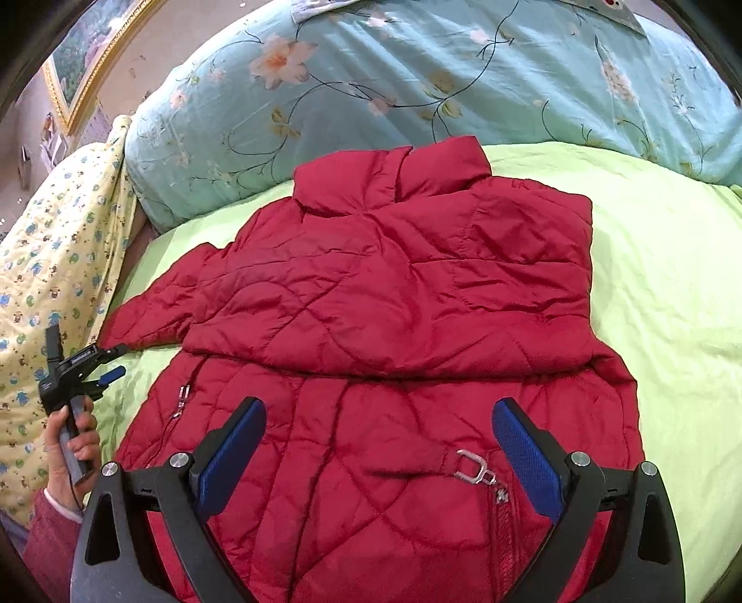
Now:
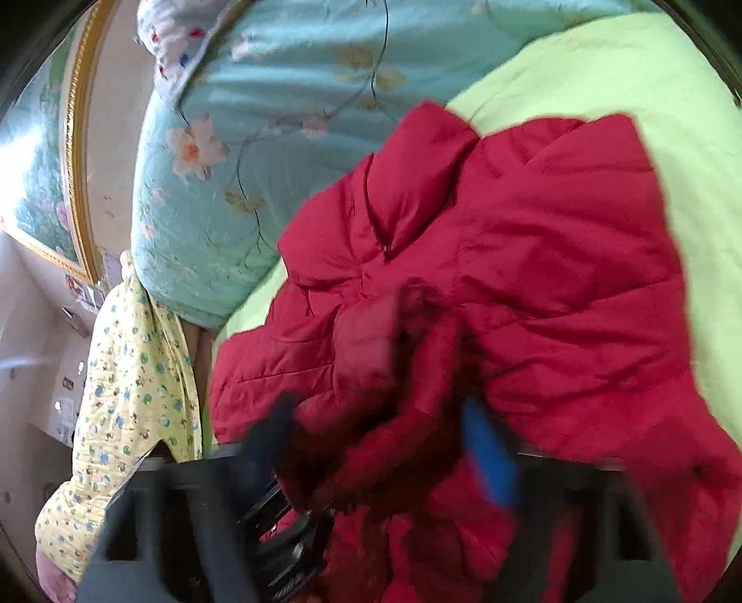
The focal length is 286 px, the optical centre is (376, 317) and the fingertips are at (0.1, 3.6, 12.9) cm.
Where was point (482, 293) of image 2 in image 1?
[481, 238]
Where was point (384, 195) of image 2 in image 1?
[412, 175]
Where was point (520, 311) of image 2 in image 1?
[496, 255]
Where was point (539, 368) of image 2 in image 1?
[501, 286]
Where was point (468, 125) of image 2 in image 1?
[488, 164]
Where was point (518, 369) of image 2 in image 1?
[488, 283]
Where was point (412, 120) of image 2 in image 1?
[459, 142]
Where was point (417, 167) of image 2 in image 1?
[446, 170]
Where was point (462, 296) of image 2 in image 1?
[468, 235]
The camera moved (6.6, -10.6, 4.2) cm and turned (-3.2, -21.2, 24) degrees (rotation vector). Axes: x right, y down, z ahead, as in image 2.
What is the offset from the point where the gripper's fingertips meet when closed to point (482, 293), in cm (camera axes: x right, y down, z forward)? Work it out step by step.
In image 1: (481, 238)
Lens distortion: too large to triangulate
Depth ≈ 12.6 cm
Right of the camera ≈ 4.9 cm
Down from the camera ≈ -1.1 cm
Offset = (right, down, depth) - fingertips = (4.9, -1.1, 12.6) - (0.1, 3.6, 12.9) = (4.8, -4.7, -0.3) cm
Between the fingers? no
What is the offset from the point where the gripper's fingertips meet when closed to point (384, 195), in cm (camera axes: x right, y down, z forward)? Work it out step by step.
In image 1: (412, 175)
Lens distortion: too large to triangulate
Depth ≈ 23.1 cm
Right of the camera ≈ 0.6 cm
Down from the camera ≈ -10.5 cm
Offset = (right, down, depth) - fingertips = (0.6, -10.5, 23.1) - (0.1, 3.6, 12.9) = (0.5, -14.1, 10.2) cm
Between the fingers? no
